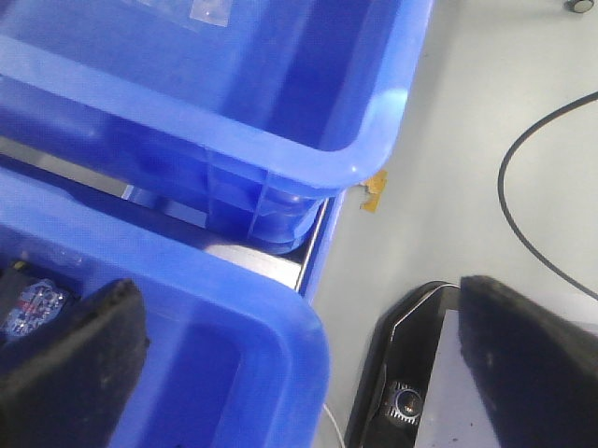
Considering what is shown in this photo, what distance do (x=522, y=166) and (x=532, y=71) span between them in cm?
31.9

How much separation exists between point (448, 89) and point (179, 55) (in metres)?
1.129

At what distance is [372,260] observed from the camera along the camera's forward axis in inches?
45.90

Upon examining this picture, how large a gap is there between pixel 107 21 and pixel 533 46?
139.1cm

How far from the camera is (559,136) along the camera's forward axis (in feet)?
4.231

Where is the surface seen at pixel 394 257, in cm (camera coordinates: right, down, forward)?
(24.3, 13.8, 117.2)

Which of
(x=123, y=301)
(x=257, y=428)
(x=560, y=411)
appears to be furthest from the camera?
(x=257, y=428)

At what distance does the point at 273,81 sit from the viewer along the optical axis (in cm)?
37.1

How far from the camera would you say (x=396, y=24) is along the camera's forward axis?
20.4 cm

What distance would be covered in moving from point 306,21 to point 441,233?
0.913m

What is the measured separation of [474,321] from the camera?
0.096 metres

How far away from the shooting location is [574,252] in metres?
1.196

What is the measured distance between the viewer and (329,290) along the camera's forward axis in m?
1.135

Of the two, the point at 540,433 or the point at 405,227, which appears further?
the point at 405,227

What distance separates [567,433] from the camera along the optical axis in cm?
7.1

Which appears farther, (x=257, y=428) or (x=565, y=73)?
(x=565, y=73)

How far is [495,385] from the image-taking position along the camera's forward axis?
0.089 metres

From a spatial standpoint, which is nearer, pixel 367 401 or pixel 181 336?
pixel 181 336

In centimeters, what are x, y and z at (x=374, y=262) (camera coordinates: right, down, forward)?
(18.9, 15.1, 116.4)

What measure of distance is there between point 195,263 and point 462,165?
3.979 feet

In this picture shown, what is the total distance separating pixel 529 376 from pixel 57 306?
10.19 inches

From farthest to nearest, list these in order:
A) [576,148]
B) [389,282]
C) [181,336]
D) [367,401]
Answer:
[576,148] → [389,282] → [367,401] → [181,336]

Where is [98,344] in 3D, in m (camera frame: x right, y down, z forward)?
(-0.038, 0.027, 0.086)
